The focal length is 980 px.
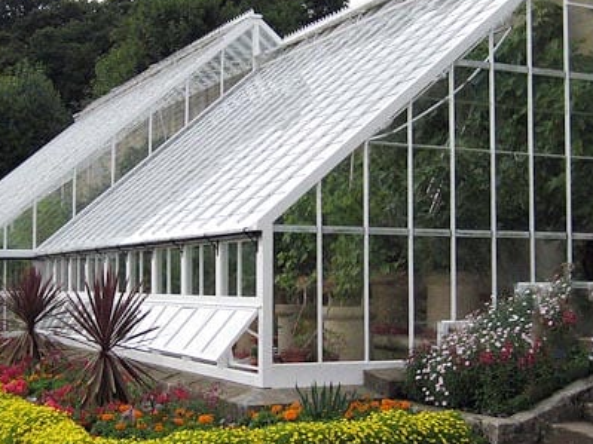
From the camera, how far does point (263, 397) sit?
9.60 metres

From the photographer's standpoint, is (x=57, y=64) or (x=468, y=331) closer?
(x=468, y=331)

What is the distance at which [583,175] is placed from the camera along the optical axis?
1231cm

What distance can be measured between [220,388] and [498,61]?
509 centimetres

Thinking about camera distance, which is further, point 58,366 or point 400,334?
point 58,366

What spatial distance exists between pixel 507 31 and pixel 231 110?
28.7ft

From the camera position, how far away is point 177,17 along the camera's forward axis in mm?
38288

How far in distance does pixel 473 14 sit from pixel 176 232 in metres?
4.65

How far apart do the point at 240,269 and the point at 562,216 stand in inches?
162

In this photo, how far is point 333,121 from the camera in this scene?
11826 millimetres

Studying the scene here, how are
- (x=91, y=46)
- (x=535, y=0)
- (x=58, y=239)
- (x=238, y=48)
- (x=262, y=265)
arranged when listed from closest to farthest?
(x=262, y=265)
(x=535, y=0)
(x=58, y=239)
(x=238, y=48)
(x=91, y=46)

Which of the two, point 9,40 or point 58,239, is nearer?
point 58,239

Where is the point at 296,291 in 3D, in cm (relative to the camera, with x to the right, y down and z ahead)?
(0, 72, 1013)

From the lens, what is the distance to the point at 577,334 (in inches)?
402

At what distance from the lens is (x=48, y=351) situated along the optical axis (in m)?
13.6

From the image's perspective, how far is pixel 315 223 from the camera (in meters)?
10.2

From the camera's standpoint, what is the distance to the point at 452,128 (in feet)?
37.1

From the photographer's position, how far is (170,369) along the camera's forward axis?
39.8 feet

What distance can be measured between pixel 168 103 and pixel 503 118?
11667 mm

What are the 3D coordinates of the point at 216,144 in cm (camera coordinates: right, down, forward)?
(-142, -137, 1729)

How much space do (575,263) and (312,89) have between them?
196 inches

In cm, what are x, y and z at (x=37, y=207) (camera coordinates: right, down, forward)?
(-538, -31, 2012)

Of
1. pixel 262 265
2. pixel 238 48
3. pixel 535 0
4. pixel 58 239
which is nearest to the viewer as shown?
pixel 262 265
